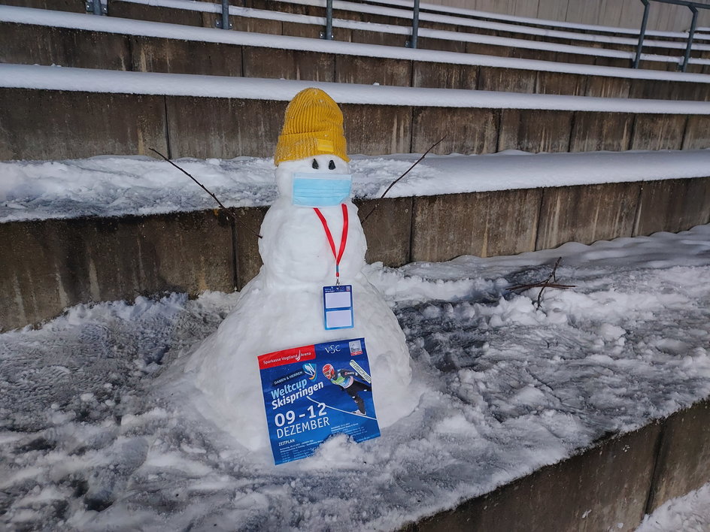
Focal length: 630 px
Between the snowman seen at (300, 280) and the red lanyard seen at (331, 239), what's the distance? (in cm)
Just about 15.2 centimeters.
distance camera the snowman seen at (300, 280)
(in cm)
Approximately 186.3 centimeters.
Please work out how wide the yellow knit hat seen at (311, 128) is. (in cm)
Best guess: 22.5 centimeters.
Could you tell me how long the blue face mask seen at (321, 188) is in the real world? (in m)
close to 0.167 meters
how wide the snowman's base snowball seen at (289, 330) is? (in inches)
Just about 25.7 inches.
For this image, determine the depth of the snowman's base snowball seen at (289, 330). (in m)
It's 1.832 meters away.
